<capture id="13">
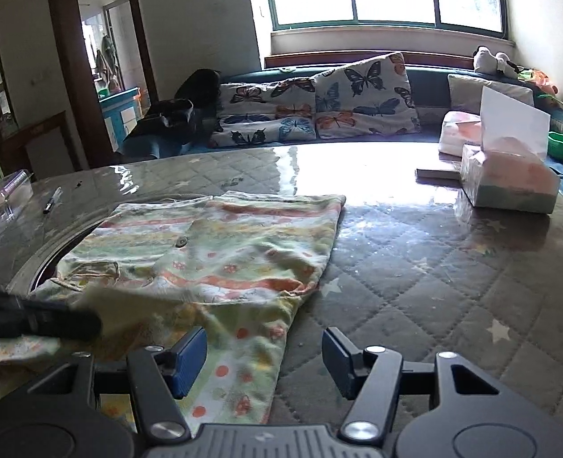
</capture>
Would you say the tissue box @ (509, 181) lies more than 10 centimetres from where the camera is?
yes
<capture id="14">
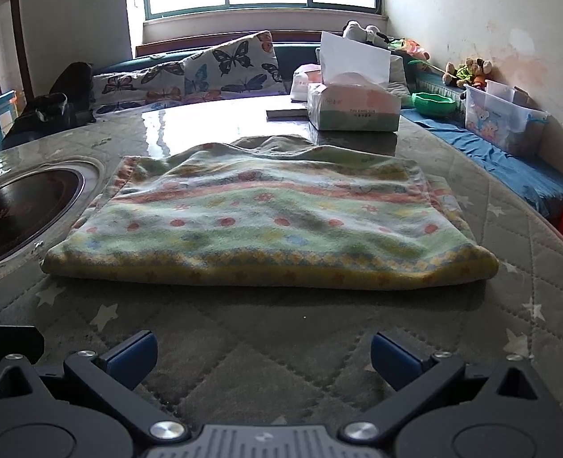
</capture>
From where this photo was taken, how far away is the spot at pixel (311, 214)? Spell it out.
twenty-three centimetres
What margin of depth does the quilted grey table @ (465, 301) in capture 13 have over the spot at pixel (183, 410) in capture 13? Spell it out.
six centimetres
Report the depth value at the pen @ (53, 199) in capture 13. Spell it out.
fifty-six centimetres
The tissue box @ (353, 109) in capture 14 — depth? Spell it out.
forty-three centimetres
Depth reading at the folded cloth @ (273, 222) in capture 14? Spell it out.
twenty-two centimetres
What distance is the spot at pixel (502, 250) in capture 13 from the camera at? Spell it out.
twenty-eight centimetres
